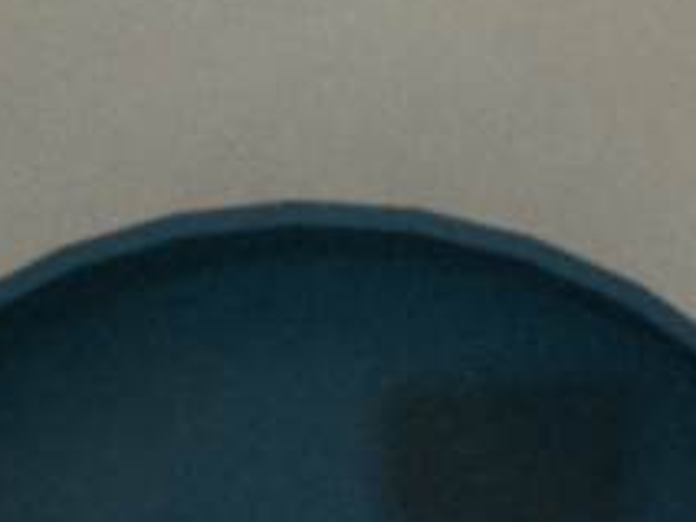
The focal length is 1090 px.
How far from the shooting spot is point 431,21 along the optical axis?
7.16 inches

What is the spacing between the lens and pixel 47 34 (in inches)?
7.30

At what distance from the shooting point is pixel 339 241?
6.21 inches

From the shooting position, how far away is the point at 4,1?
0.185 m

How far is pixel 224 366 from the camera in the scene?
7.28 inches

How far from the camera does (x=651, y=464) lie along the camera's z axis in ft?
0.583

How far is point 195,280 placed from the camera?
0.167m

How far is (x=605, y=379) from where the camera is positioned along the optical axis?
0.172 m
